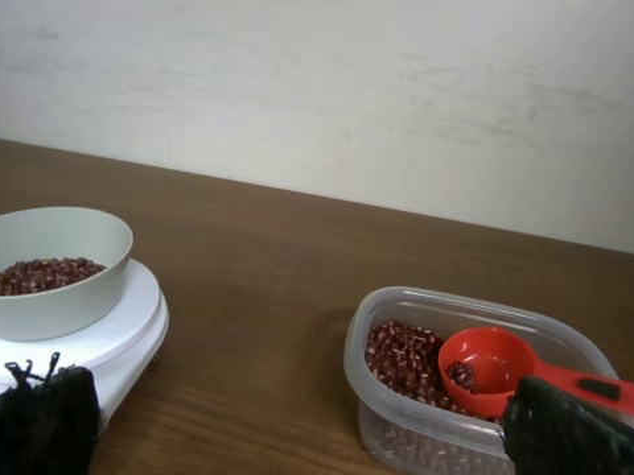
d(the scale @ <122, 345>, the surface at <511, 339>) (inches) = 10.5
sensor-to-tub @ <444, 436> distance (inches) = 8.6
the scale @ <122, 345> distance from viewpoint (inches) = 11.4
